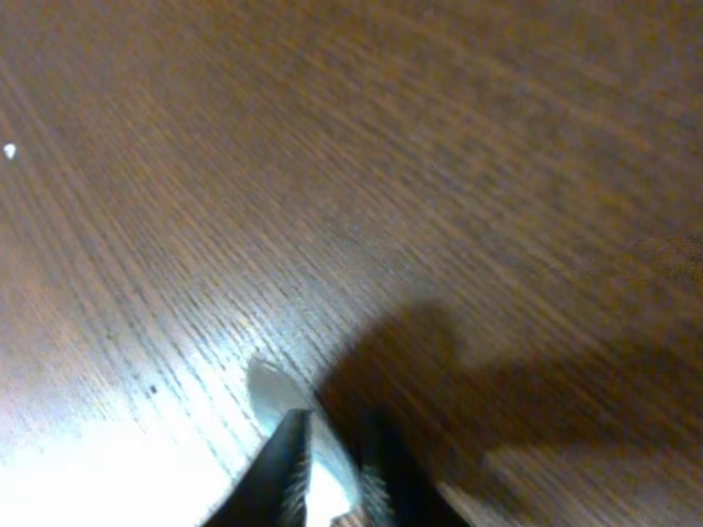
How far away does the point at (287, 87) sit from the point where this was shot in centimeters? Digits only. 11
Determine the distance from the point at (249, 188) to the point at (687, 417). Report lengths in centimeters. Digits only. 10
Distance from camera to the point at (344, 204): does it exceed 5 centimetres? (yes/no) yes
